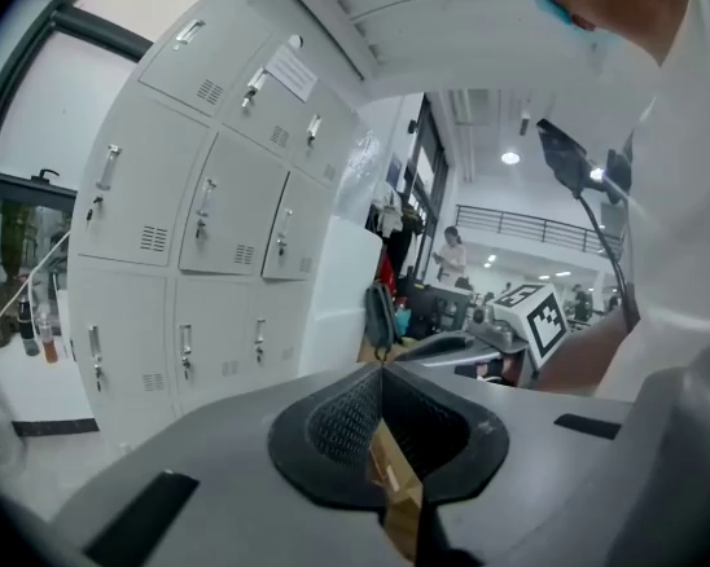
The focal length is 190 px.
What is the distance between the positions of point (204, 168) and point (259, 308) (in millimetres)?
537

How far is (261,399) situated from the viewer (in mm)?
71

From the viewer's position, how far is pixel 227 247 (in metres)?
0.594

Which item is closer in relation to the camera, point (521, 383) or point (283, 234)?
point (521, 383)

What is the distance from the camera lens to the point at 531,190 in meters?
4.000

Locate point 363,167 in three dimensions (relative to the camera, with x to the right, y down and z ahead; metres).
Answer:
(0.044, -0.759, 1.154)

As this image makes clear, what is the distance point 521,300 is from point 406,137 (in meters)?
2.764

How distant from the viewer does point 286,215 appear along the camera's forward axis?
2.404 ft

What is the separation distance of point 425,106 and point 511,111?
1.902m

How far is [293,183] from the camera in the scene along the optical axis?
71.0cm

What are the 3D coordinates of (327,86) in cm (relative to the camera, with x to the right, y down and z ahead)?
(-15.0, -88.0, 63.5)

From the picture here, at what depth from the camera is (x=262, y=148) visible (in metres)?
0.568

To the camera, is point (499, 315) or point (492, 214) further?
point (492, 214)

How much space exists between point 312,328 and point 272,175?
713 millimetres

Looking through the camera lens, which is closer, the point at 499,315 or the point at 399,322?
the point at 499,315

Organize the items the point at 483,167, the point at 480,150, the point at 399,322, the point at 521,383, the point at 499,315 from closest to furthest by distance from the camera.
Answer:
the point at 521,383, the point at 499,315, the point at 399,322, the point at 480,150, the point at 483,167

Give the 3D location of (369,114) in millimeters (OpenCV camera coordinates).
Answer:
(108, -1606, 1477)

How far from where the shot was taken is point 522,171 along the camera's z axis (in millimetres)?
3827

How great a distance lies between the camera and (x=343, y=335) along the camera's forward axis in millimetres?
1201

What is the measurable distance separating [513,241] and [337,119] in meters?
6.072

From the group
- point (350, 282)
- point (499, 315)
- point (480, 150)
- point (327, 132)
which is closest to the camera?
point (499, 315)

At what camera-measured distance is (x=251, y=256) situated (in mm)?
680

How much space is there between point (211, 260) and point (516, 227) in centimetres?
666.0
